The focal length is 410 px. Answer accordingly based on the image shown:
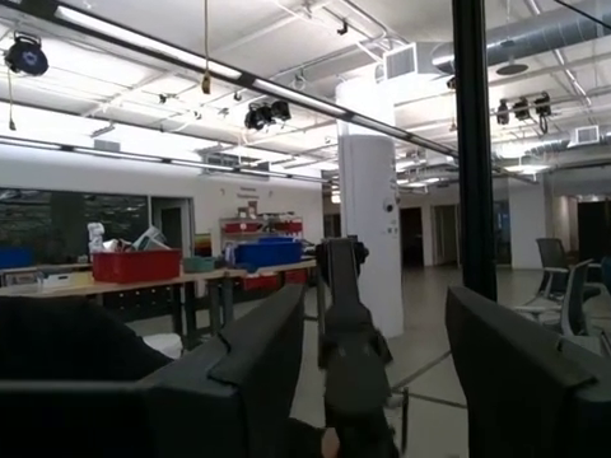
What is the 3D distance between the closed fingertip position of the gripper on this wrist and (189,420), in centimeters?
7.1

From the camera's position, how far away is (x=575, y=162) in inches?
191.24

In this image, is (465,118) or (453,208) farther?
(453,208)

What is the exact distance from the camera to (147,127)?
5.662m

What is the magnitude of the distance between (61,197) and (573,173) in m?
6.390

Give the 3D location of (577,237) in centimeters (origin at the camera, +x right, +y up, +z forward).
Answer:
(322.6, -9.9, 463.1)

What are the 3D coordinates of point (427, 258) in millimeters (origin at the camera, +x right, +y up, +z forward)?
(1563, -384, 5183)

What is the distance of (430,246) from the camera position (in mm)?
5177

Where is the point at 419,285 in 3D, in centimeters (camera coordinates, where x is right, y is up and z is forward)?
(144.4, -71.6, 511.1)

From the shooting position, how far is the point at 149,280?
2763 mm

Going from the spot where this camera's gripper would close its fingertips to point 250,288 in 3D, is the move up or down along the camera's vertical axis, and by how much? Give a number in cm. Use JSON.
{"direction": "down", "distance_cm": 64.9}

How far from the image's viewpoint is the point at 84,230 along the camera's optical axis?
213.66 inches

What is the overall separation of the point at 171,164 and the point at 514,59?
4.388 m

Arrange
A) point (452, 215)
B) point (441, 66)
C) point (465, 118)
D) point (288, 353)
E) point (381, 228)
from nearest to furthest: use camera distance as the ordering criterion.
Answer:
point (288, 353), point (465, 118), point (441, 66), point (381, 228), point (452, 215)

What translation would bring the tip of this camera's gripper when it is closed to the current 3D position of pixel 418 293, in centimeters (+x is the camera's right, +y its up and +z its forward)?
(140.1, -78.9, 497.5)

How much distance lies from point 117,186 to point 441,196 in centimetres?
420.5

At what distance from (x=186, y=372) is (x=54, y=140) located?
6161 millimetres

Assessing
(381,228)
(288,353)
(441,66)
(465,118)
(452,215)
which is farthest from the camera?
(452,215)

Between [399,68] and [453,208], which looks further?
[453,208]

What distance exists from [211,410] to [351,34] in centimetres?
397.6

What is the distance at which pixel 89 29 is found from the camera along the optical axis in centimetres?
211.2

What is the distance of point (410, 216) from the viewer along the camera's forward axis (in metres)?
5.260

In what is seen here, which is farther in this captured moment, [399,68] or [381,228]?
[381,228]

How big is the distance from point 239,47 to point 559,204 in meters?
4.108

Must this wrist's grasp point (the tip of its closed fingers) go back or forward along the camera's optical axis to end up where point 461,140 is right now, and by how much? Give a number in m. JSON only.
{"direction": "forward", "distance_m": 0.444}

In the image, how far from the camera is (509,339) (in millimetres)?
71

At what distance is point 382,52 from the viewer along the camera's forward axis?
383.6 centimetres
